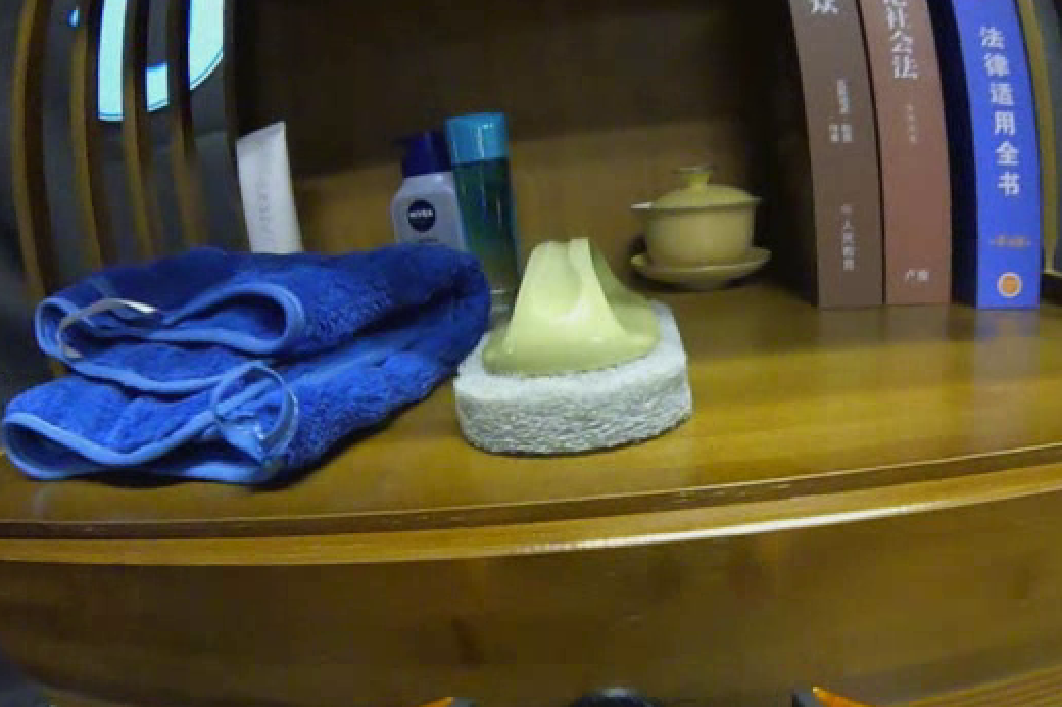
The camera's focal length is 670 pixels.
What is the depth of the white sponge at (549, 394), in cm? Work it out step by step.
Actual span: about 6.8 cm
Edge pixels: (459, 416), (685, 362)
Span in the image = sqrt((685 - 459)^2 + (416 - 362)^2) = 232 px
Distance = focal length * actual span / span in the image = 670 * 6.8 / 232 = 19.6 cm
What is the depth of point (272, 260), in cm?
29.2
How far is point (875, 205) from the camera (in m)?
0.301
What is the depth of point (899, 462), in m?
0.160
